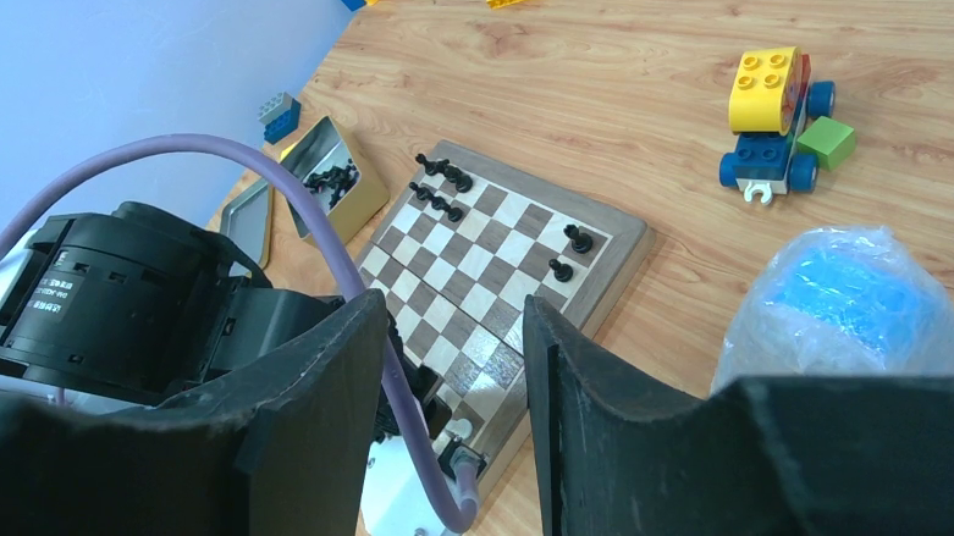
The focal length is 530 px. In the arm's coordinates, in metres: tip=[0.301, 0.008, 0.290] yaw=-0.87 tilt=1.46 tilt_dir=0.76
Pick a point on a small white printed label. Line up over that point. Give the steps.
Small white printed label: at (62, 283)
Spot straight below the gripper: (681, 457)
Gap right in the picture ≈ -0.175 m
Gap up in the picture ≈ 0.038 m
Picture right, in the arm's axes = (cos(yaw), sin(yaw)) = (cos(-0.87), sin(-0.87)) = (0.645, -0.764)
Picture up, in the arm's axes = (-sin(yaw), cos(yaw)) = (0.764, 0.645)
Move = gap right × picture right + gap up × picture up = -0.175 × (0.645, -0.764) + 0.038 × (0.764, 0.645) = (-0.084, 0.158) m
New position = tip + move = (0.301, 0.008) + (-0.084, 0.158) = (0.217, 0.166) m
Length of the move = √((-0.084)² + 0.158²) = 0.179 m
Lined up before the move (within 0.02 m)? 0.179 ≥ 0.02, so no
